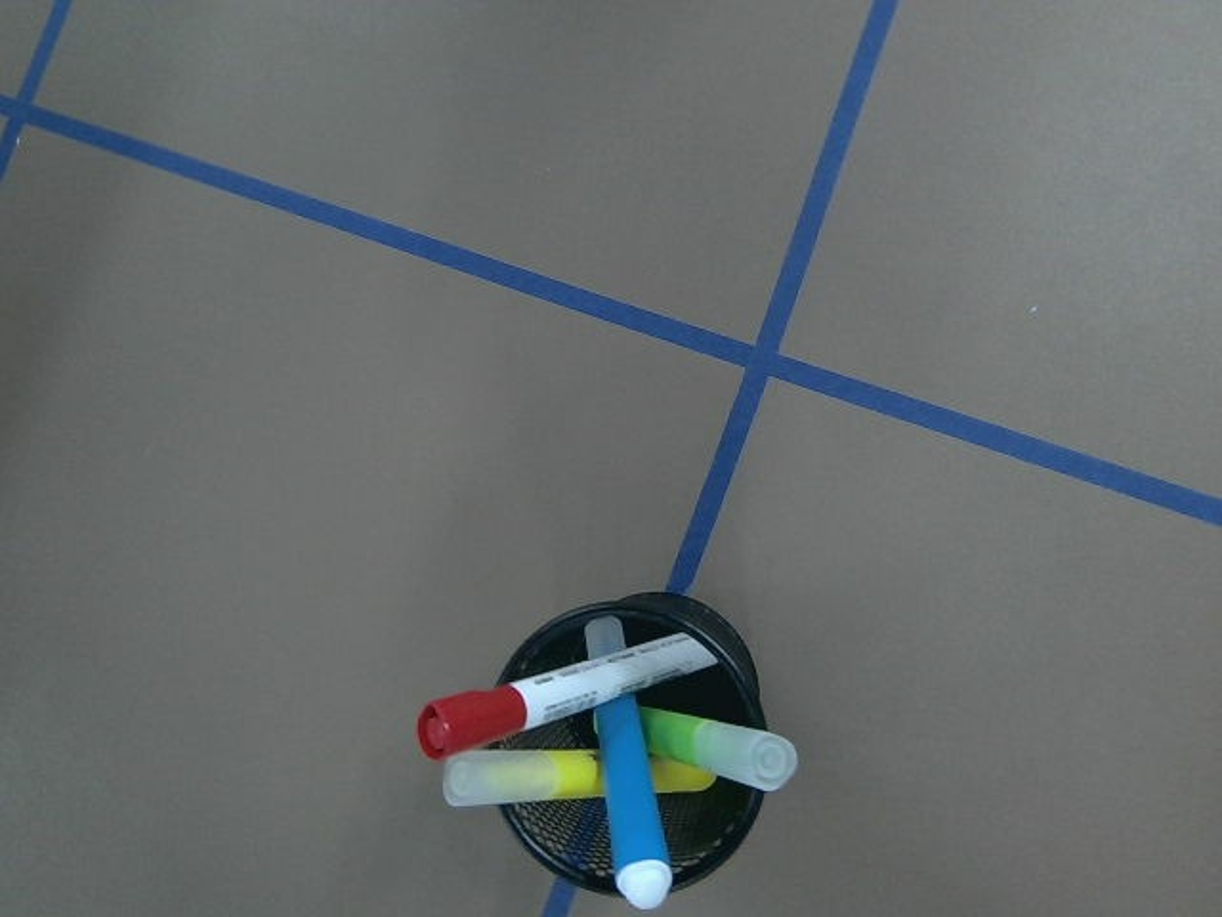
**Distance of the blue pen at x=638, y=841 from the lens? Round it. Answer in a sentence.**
I'd say 22 centimeters.

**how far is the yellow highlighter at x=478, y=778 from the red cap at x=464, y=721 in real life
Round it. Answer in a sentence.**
I'd say 3 centimeters.

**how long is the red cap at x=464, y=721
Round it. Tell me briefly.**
3 centimeters.

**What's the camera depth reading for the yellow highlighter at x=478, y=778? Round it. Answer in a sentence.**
It's about 24 centimeters away.

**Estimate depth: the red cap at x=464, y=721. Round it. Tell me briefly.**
22 centimeters or so.

